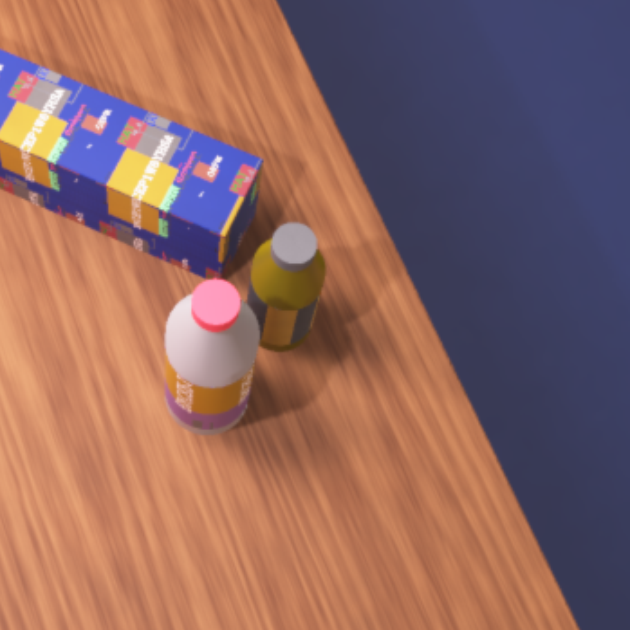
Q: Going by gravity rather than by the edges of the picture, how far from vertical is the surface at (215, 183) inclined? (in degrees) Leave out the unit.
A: 90
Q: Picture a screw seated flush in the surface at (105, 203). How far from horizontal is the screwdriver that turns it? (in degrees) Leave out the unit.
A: 0
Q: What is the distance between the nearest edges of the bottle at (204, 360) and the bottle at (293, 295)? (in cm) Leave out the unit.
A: 2.4
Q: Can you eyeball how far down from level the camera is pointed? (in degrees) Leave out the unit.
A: 68
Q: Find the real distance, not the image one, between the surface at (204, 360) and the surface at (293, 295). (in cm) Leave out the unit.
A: 9.4
